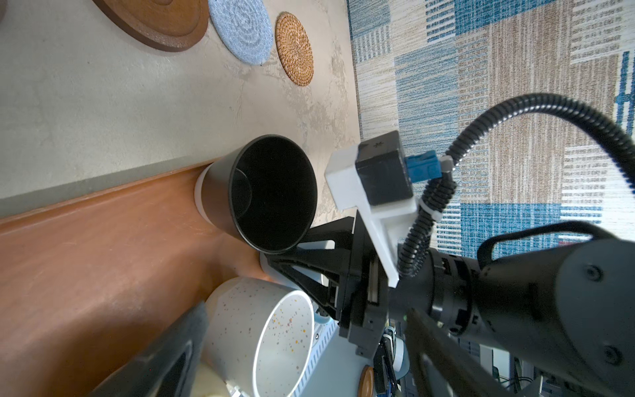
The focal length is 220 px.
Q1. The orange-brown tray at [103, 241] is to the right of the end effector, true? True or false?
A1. false

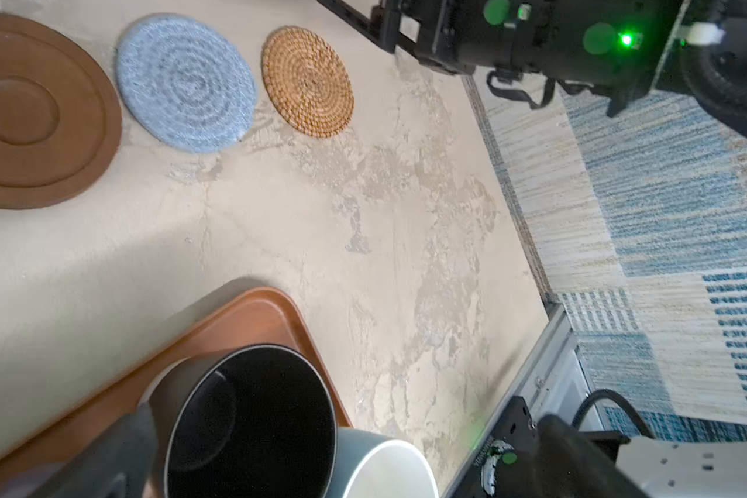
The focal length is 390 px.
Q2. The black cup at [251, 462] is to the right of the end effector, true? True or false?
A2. false

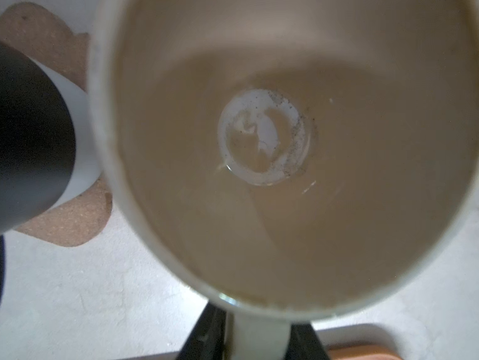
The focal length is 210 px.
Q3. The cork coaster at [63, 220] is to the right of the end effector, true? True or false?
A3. false

